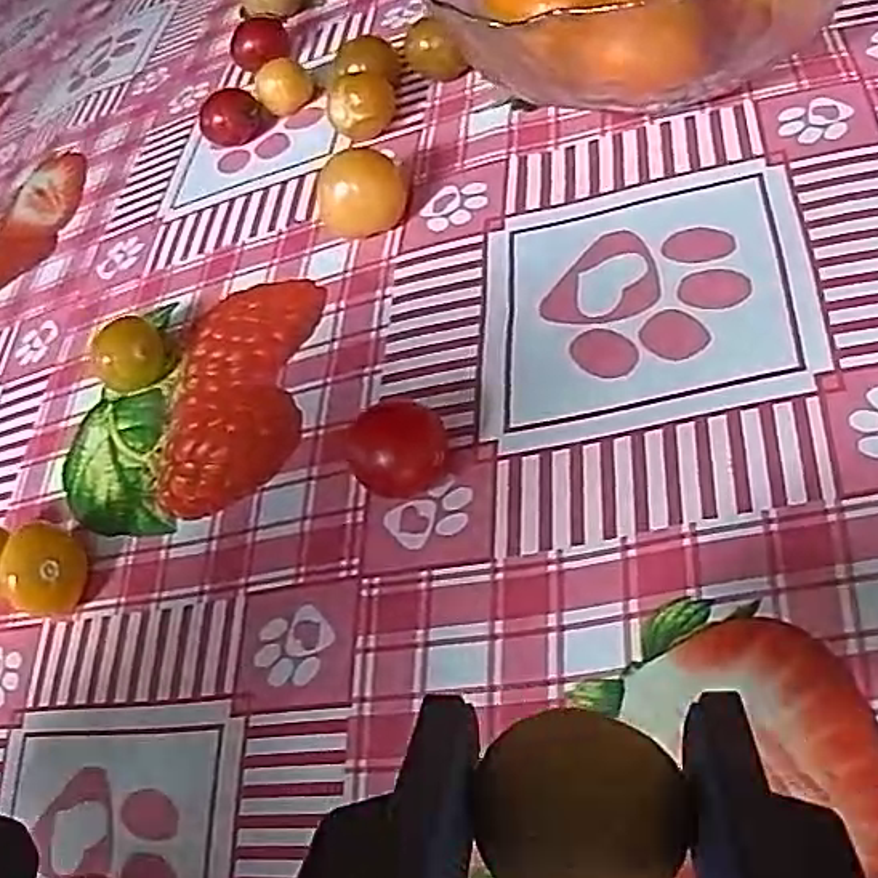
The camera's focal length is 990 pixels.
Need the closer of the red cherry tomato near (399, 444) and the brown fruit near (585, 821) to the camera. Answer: the brown fruit
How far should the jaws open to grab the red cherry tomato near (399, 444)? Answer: 2.0 cm
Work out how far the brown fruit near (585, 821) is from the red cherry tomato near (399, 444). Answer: 10.8 cm
